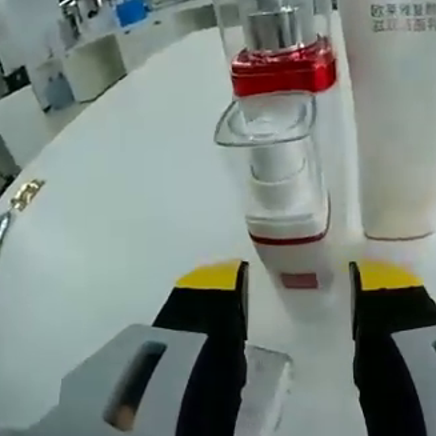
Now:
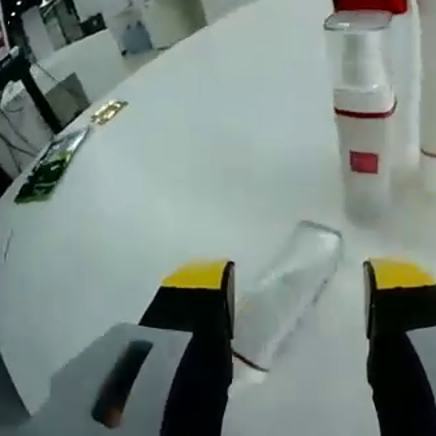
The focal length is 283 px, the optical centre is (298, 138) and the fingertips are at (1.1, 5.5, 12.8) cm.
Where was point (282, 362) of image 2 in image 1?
out of view
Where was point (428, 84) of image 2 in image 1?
[369, 166]
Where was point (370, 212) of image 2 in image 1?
[316, 316]
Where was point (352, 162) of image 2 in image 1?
[284, 281]
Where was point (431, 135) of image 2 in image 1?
[378, 222]
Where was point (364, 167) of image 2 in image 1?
[300, 285]
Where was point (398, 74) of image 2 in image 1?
[326, 161]
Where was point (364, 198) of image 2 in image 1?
[307, 306]
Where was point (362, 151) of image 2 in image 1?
[294, 272]
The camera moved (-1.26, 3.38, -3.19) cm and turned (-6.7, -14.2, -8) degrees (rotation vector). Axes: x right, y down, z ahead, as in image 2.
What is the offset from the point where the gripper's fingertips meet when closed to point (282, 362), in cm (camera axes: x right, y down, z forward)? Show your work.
Same point in image 1: out of view, so can't triangulate
Estimated depth ≈ 10.8 cm
Right of the camera ≈ -0.8 cm
Down from the camera ≈ 11.2 cm
From the fingertips = (right, down, depth) - fingertips = (-0.8, 11.2, 10.8) - (1.1, 5.5, 12.8) = (-1.9, 5.7, -2.0) cm
Would closing now pinch that exact spot? no
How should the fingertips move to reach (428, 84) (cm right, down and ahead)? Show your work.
Same point in image 1: (369, 166)
Lens distortion: too large to triangulate
Estimated depth ≈ 13.6 cm
Right of the camera ≈ 6.8 cm
Down from the camera ≈ -2.9 cm
From the fingertips = (right, down, depth) - fingertips = (6.8, -2.9, 13.6) - (1.1, 5.5, 12.8) = (5.7, -8.4, 0.8) cm
Would closing now pinch that exact spot? no
